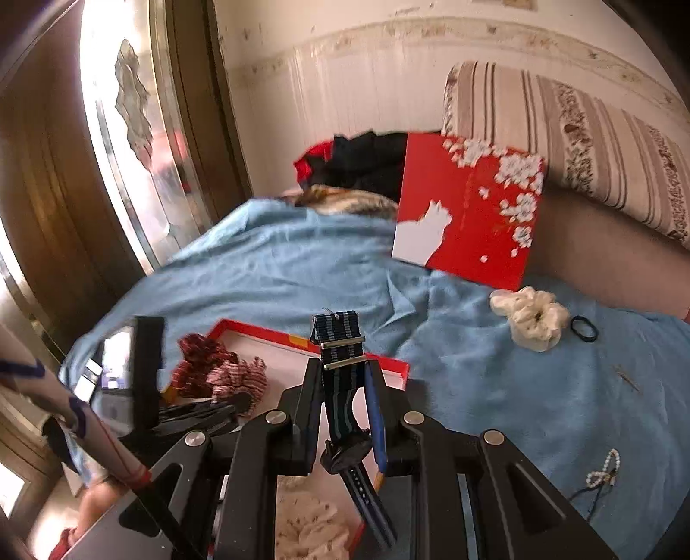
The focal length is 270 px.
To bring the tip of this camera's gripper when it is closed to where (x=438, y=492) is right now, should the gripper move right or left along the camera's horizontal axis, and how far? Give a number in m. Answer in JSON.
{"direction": "right", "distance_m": 0.020}

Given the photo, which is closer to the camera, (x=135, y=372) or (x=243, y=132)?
(x=135, y=372)

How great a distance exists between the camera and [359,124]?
72.3 cm

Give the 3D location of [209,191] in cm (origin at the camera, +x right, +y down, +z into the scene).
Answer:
(-54.1, -42.9, 93.2)

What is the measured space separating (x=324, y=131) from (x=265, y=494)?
0.974 meters

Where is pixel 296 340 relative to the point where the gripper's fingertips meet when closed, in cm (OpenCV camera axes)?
(-5.4, 1.8, 18.6)

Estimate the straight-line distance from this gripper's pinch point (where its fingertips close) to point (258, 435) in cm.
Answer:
7.1

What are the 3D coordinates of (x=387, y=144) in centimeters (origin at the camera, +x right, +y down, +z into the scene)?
(12.5, -40.2, 61.2)

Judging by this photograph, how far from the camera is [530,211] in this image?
31.8 centimetres

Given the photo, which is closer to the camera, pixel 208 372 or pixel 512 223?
pixel 208 372

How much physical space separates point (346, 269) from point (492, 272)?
0.250 m

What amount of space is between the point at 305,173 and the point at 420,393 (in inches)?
30.02

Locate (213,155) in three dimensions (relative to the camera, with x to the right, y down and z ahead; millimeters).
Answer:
(-522, -574, 880)

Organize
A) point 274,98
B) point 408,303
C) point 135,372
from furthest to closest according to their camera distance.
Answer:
point 274,98 > point 408,303 > point 135,372

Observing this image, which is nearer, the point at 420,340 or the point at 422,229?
the point at 420,340

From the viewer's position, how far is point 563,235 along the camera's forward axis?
0.355 metres

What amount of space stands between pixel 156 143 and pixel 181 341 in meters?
0.855

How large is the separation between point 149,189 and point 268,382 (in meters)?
0.886

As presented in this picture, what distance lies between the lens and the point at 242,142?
3.157ft

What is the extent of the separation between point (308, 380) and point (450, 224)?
38.4cm

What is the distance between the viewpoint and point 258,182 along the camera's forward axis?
41.97 inches

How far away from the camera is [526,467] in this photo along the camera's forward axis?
0.044 meters

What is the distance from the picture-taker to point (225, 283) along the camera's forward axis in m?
0.468

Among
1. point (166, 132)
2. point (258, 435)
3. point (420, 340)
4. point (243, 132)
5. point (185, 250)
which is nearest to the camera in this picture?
point (258, 435)

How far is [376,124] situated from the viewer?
69.6cm

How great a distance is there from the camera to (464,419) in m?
0.231

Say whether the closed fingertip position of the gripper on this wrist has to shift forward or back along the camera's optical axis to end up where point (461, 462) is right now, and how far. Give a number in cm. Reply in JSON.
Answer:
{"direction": "back", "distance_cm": 7.3}
